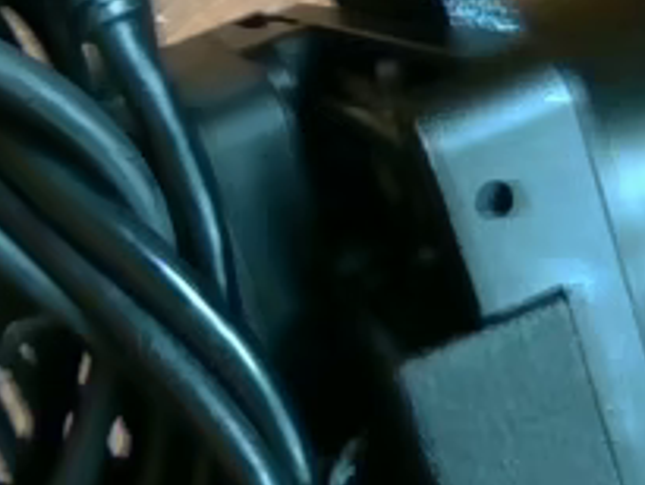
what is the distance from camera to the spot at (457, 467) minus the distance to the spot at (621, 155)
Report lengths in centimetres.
-2.1 centimetres
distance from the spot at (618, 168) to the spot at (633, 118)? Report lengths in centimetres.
0.6 centimetres
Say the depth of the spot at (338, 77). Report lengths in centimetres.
10.3 centimetres
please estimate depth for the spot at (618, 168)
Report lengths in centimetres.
10.3 centimetres
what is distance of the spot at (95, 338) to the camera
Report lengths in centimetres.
9.5 centimetres
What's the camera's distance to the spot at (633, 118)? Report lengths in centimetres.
10.4 centimetres
